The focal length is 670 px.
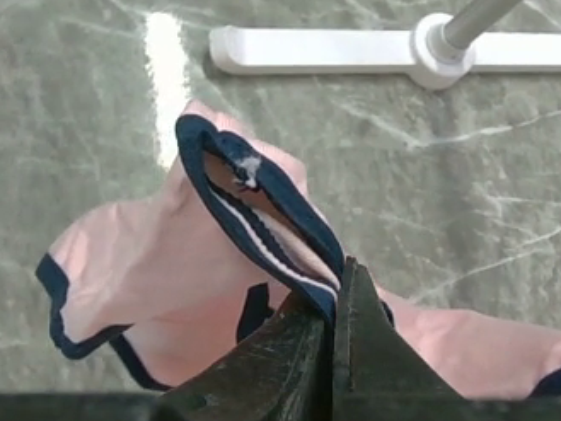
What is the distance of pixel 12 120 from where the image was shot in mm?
466

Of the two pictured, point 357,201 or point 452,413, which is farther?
point 357,201

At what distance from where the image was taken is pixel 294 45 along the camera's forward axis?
1.650 feet

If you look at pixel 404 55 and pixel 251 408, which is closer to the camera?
pixel 251 408

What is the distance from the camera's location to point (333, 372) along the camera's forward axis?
0.09 m

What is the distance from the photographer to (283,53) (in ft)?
1.64

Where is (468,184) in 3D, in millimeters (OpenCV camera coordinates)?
(154, -21, 536)

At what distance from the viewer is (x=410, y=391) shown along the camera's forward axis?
0.08 m

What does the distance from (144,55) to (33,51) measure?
0.07 m

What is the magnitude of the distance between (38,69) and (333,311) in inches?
16.39

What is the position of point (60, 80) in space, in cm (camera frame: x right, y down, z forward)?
(-15.0, -8.9, 47.8)

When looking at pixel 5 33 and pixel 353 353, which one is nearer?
pixel 353 353

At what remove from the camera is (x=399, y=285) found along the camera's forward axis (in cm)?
50.6

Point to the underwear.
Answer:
(144,270)

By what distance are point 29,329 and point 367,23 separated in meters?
0.34

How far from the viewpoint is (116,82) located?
487 millimetres

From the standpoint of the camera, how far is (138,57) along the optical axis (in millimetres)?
494

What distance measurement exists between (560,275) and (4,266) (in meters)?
0.42
